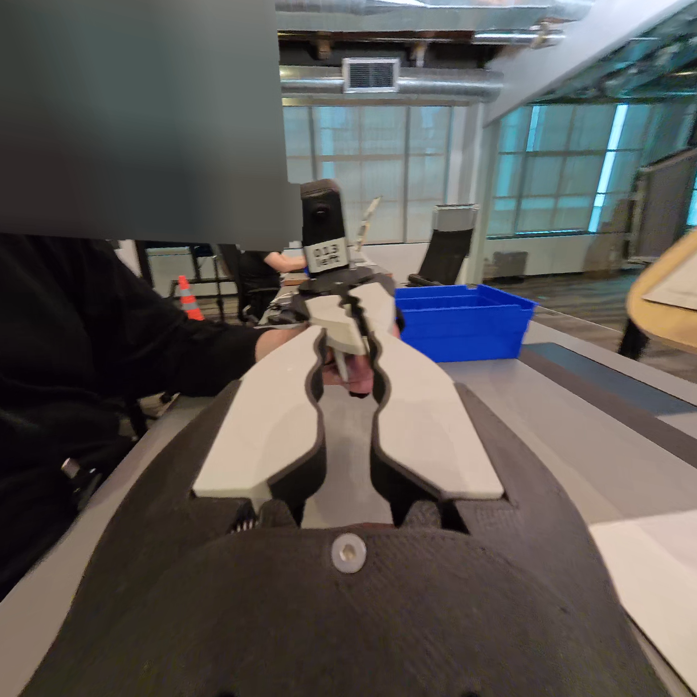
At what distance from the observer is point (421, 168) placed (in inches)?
191.56

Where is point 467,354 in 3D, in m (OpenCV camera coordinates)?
(0.210, 0.011, 0.516)

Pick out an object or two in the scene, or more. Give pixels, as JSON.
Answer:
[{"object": "orange cone", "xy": [187, 300]}]

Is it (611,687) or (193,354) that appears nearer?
(611,687)

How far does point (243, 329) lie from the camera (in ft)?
1.353

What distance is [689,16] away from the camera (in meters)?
2.651

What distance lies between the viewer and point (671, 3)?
2135 mm

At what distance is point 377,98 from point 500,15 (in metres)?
1.657

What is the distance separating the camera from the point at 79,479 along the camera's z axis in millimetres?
258

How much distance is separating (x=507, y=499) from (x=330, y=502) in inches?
8.99

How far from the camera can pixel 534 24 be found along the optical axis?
2.798 meters

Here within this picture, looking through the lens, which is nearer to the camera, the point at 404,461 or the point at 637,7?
the point at 404,461

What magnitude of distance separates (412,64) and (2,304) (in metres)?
5.640

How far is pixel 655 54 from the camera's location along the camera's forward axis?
340.5 cm

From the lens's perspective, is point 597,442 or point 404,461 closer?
point 404,461

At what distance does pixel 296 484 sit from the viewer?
0.069 meters

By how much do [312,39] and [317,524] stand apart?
16.217 feet

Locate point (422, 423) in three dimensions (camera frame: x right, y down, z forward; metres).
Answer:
(0.020, 0.020, 0.080)
